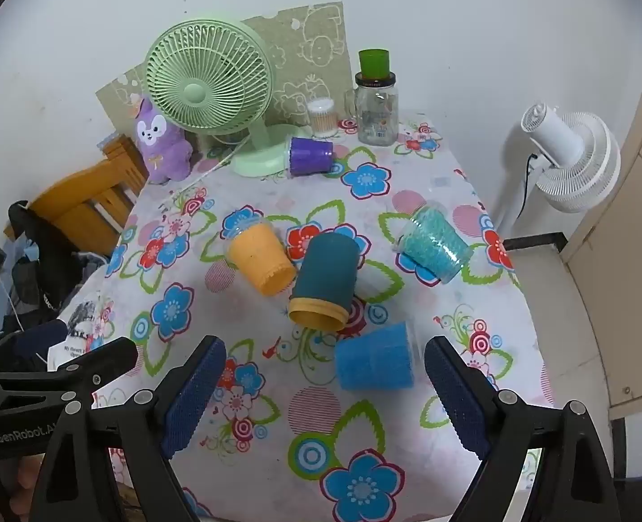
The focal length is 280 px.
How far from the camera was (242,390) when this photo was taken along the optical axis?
0.961 ft

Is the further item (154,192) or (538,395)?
(154,192)

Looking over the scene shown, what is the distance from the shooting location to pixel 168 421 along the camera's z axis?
62 mm

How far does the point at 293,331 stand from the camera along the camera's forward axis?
32.6 centimetres

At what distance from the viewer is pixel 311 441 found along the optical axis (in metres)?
0.250

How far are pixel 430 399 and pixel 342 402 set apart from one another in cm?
9.6

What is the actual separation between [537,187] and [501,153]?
0.174 m

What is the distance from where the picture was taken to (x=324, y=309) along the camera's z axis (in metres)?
0.276

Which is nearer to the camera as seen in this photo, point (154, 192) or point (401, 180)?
point (401, 180)

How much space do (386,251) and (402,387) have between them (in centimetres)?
18.8

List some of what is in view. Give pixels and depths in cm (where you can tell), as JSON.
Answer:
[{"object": "orange cup", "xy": [262, 263], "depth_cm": 32.2}, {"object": "blue cup", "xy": [374, 357], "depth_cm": 23.3}, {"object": "white floor fan", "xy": [569, 160]}, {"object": "cotton swab tub", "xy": [322, 117], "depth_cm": 50.7}, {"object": "turquoise glitter cup", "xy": [434, 245], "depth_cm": 29.4}, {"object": "purple cup", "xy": [311, 155], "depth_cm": 43.5}]

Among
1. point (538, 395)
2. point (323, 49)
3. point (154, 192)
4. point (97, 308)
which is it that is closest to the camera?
point (538, 395)

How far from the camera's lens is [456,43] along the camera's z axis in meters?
0.413

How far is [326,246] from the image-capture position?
12.65 inches

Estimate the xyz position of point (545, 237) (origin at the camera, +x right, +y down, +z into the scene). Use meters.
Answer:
(1.118, -0.121, 1.037)

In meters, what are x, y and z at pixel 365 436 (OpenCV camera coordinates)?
(0.046, 0.183, 0.245)

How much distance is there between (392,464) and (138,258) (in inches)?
20.92

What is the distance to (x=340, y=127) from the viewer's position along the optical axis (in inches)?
22.24
